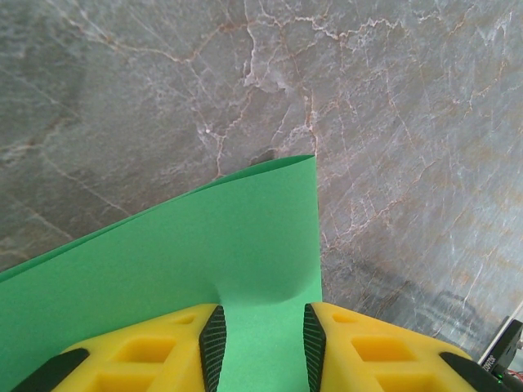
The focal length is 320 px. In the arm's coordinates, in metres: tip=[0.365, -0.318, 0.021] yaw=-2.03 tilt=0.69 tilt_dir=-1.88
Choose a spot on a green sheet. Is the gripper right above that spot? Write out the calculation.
Green sheet: at (234, 242)
Going straight down, the gripper lands at: (249, 305)
Offset right in the image ~ -0.005 m
Offset up in the image ~ 0.023 m
Image right, in the arm's axes = (cos(yaw), sin(yaw)) = (cos(-2.03), sin(-2.03)) = (-0.443, -0.896)
Image up, in the arm's axes = (-sin(yaw), cos(yaw)) = (0.896, -0.443)
Move = offset right * image right + offset up * image up = -0.005 * (-0.443, -0.896) + 0.023 * (0.896, -0.443) = (0.023, -0.006) m
Goal = tip + move = (0.365, -0.318) + (0.023, -0.006) = (0.388, -0.324) m
Length of the move = sqrt(0.023**2 + (-0.006)**2) = 0.024 m
Lined up (within 0.02 m)? 0.024 >= 0.02, so no
